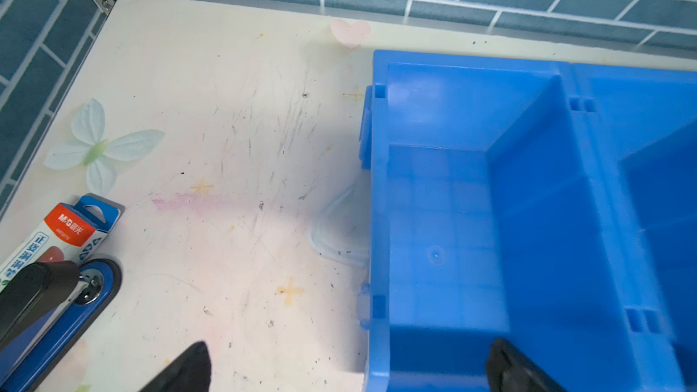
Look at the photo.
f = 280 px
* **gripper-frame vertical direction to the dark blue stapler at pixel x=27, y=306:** down
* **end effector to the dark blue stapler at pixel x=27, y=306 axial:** 3.1 inches
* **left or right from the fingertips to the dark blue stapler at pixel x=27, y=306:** left
